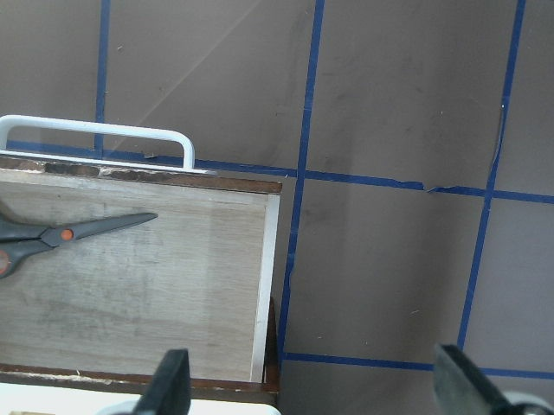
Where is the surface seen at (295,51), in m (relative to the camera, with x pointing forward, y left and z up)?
(0.465, -0.016, 0.179)

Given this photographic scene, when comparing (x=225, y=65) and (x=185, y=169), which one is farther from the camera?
(x=225, y=65)

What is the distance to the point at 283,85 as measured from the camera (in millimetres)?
470

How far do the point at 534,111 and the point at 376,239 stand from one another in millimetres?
247

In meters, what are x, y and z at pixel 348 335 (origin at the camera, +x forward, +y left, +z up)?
(0.517, -0.086, -0.169)

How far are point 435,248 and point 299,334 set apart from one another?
205mm

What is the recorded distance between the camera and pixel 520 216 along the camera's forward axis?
50.2 centimetres

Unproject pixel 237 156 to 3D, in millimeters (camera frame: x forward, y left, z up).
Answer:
(481, 53, 58)

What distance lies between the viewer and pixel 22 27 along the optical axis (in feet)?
1.48

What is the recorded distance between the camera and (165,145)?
47.8 cm

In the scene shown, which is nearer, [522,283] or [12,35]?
[12,35]

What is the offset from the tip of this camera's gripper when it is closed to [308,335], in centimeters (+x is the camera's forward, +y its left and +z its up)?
(35.5, -2.3, -10.9)

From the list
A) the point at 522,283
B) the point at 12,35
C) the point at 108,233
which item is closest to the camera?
the point at 108,233

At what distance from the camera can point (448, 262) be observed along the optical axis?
0.51 meters

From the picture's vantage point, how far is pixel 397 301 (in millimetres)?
512

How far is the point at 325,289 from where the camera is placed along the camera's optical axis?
507 millimetres

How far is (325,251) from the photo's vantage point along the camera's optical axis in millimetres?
500

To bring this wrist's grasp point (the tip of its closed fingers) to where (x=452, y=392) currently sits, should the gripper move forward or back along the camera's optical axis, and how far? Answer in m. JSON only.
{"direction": "back", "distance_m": 0.030}

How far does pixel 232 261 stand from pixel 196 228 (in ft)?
0.15

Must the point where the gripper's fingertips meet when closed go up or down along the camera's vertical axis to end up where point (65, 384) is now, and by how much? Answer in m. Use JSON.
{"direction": "down", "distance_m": 0.072}

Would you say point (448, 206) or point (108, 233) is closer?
point (108, 233)

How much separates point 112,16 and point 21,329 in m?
0.34

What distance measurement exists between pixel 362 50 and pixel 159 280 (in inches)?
13.36

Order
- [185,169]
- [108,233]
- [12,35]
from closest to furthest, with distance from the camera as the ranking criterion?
1. [185,169]
2. [108,233]
3. [12,35]

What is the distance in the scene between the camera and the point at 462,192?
496mm

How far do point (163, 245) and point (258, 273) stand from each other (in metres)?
0.09

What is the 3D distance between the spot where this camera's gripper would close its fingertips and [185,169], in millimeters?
202
